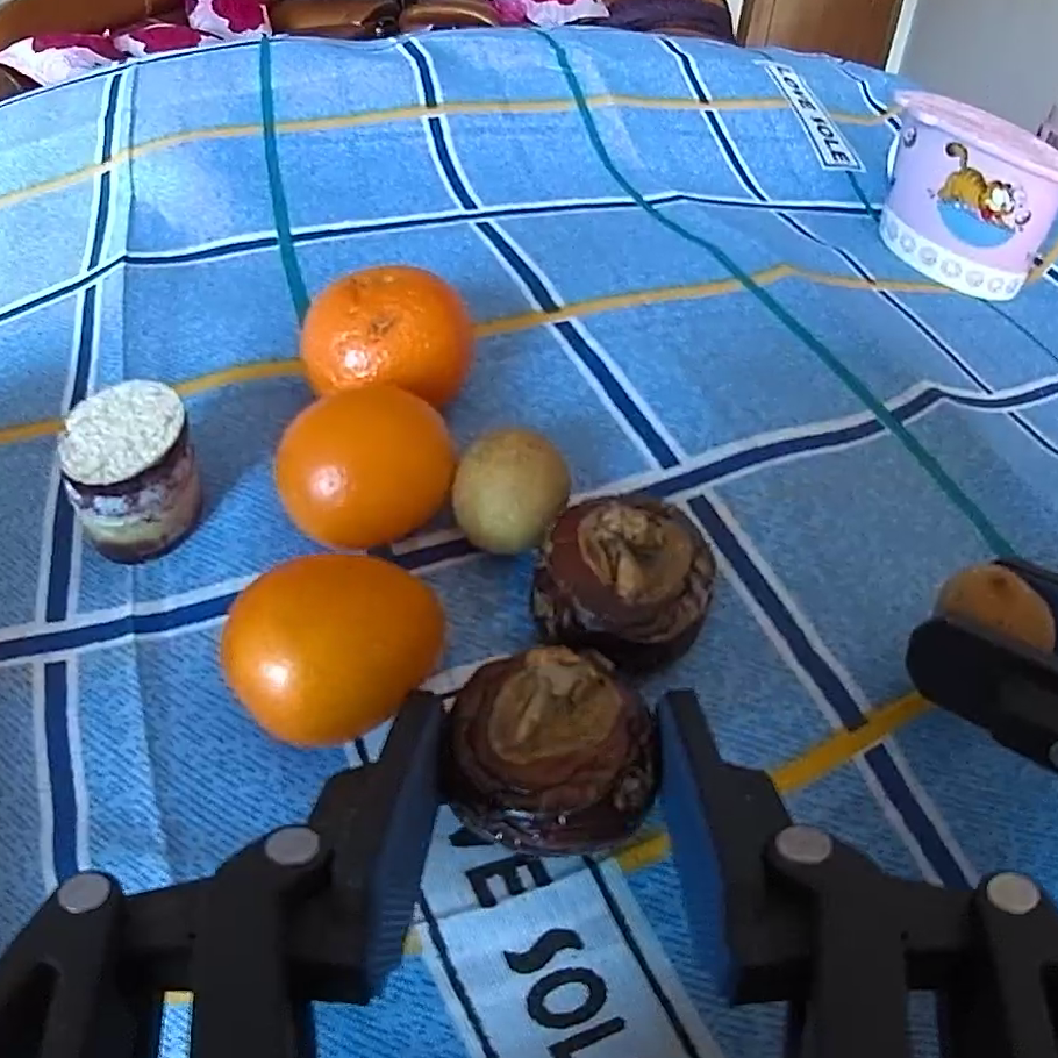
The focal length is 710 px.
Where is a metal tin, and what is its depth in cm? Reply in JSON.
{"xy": [126, 452], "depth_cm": 13.3}
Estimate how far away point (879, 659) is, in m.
0.147
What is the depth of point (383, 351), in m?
0.162
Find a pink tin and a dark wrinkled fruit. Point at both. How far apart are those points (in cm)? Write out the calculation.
Pink tin: at (978, 190), depth ≈ 25.7 cm
Dark wrinkled fruit: at (552, 745), depth ≈ 10.6 cm
Gap in the image plane ≈ 27.5 cm
Depth gap = 25.7 - 10.6 = 15.1 cm
Distance = sqrt(gap in the image plane^2 + depth gap^2) = sqrt(27.5^2 + 15.1^2) = 31.4 cm
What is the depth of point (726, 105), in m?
0.341
